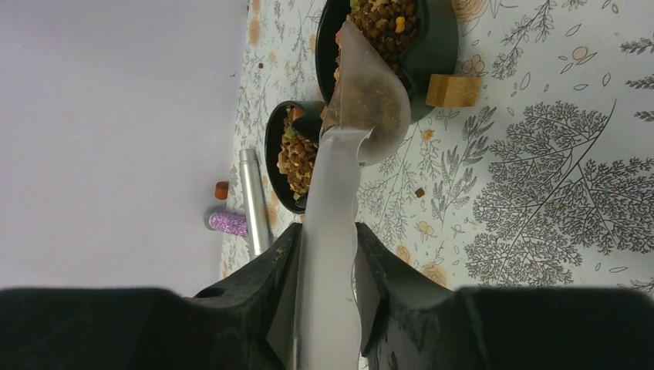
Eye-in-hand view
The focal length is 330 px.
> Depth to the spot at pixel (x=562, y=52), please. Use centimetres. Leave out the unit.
20.1
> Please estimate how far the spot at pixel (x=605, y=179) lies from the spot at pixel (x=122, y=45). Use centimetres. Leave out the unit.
57.6
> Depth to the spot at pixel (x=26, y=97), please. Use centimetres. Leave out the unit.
45.0
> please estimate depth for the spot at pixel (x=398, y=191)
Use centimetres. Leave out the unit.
32.9
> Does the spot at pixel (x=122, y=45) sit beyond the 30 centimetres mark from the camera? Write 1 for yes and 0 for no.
1
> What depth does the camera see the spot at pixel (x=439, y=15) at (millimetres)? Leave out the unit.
220
